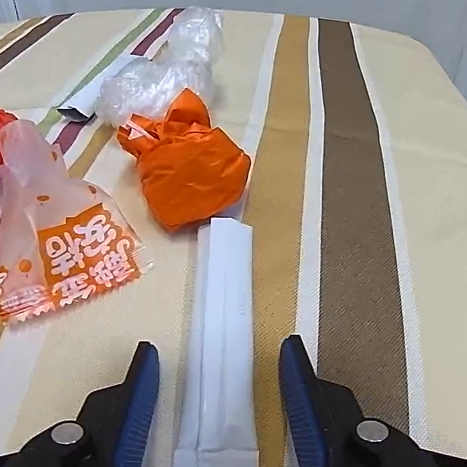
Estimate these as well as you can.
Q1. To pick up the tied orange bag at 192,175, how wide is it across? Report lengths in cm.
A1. 4

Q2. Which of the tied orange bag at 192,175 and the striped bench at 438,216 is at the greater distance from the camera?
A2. striped bench

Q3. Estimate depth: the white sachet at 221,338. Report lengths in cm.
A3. 12

